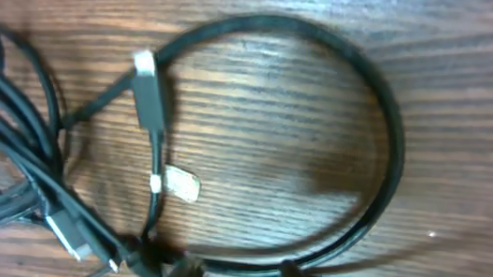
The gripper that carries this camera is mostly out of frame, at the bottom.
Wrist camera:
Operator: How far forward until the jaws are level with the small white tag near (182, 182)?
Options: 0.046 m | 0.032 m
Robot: 0.046 m
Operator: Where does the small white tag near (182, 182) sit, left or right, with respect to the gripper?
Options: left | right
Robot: left
